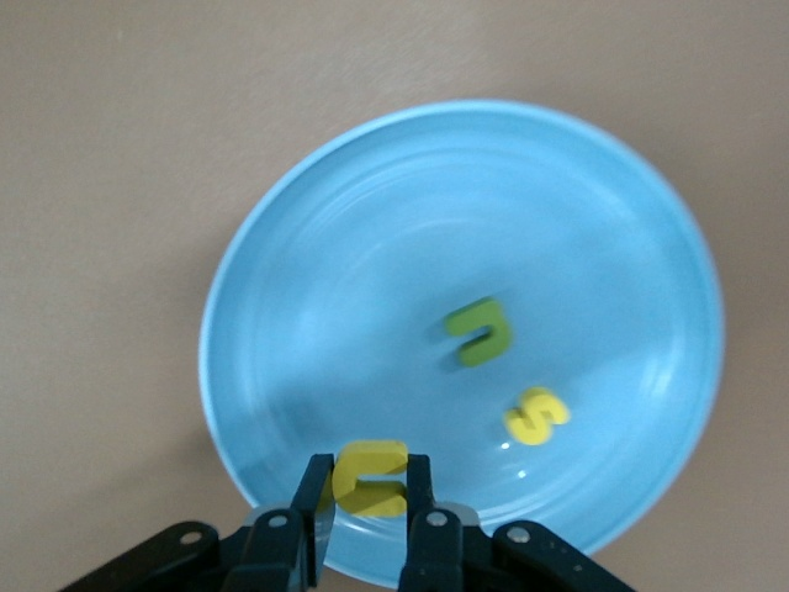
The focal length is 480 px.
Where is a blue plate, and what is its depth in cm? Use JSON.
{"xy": [437, 209], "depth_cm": 18.4}
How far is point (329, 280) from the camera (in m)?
0.19
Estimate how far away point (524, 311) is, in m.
0.20
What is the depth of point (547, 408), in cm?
20.1
